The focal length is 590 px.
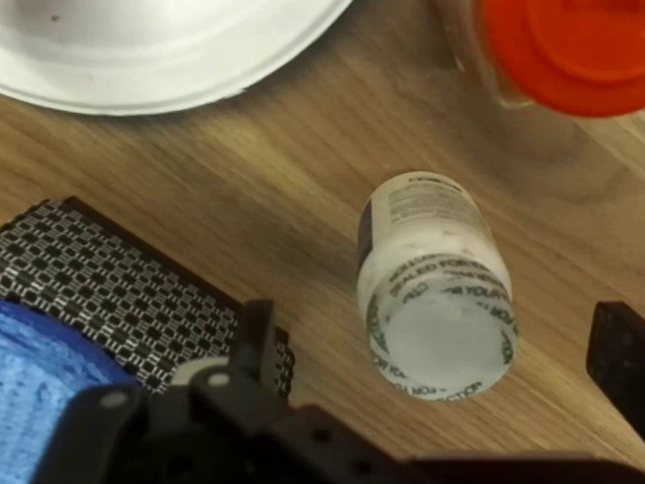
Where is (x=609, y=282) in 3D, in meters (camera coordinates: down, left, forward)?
(0.016, -0.115, 0.238)

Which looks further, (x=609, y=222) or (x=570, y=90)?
(x=609, y=222)

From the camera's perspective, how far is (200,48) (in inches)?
7.75

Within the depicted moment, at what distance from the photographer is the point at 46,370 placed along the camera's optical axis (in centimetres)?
17.5

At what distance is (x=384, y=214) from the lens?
195mm

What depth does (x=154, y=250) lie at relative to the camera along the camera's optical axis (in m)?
0.244

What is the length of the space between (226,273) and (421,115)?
0.102 meters

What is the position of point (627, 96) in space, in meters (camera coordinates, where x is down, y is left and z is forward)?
(-0.026, -0.055, 0.106)

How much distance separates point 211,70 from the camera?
196 millimetres

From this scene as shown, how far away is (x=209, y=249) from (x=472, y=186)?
0.109 m

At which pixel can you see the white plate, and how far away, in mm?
(183, 42), 200 mm

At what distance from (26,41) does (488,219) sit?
0.179 meters

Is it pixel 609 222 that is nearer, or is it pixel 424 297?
pixel 424 297

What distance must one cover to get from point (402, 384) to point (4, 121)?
0.596 feet

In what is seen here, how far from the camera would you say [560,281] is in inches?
9.43

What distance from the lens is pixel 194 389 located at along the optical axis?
4.40 inches

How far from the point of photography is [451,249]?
0.164m

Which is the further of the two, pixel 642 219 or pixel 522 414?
pixel 522 414
